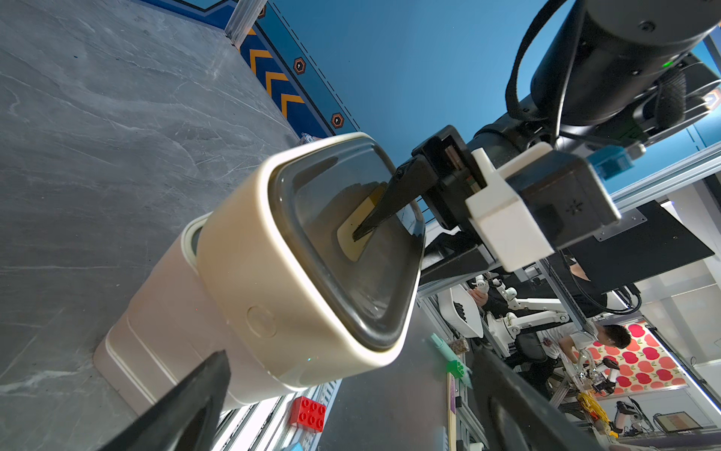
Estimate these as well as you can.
[request] left/right + up/down from the tool axis to the dark lid located at <319, 186>
[metres]
[reply] 0.019 m left; 0.040 m up
[request] How far is the dark lid located at <319, 186> from where the picture was taken? [metres]
[reply] 0.143 m
